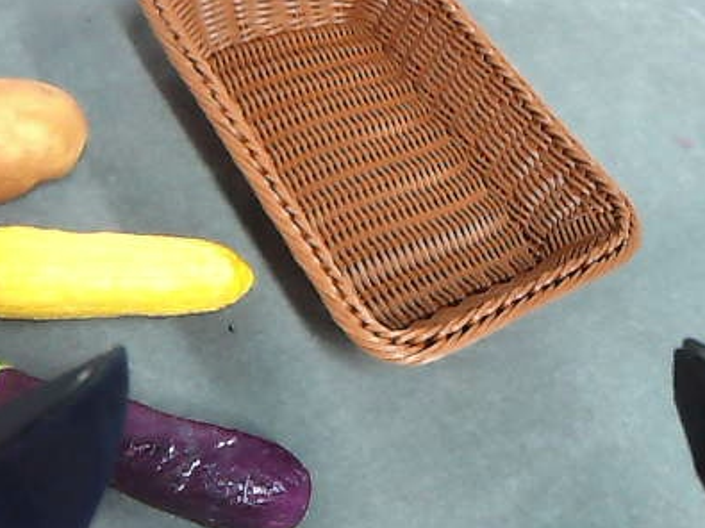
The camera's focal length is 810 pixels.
Please state the horizontal and vertical adjustment that aligns the gripper's axis with the eggplant at (186, 462). In cm, please.
=> 9.1cm to the left, 14.8cm down.
Along the approach direction, how far is the eggplant at (186, 462) past the fingertips, in cm?
=> 16.6cm.
